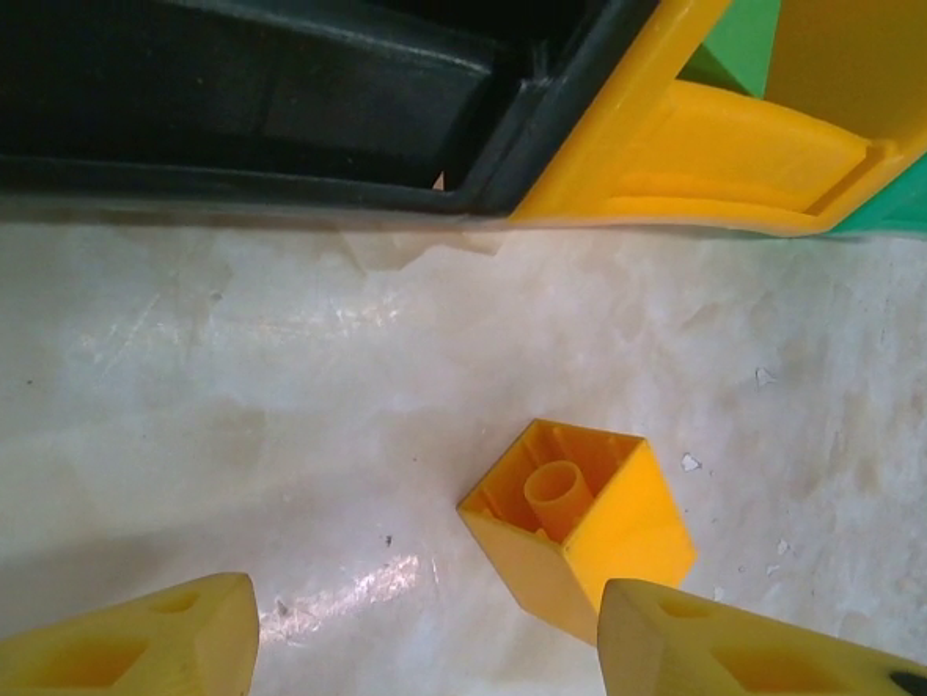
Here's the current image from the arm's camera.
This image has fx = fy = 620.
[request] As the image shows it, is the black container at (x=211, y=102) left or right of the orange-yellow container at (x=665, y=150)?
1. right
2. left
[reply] 2. left
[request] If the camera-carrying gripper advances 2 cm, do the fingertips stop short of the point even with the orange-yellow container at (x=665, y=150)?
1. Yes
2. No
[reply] 1. Yes
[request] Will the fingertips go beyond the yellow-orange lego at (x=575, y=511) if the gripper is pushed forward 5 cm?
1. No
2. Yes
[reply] 2. Yes
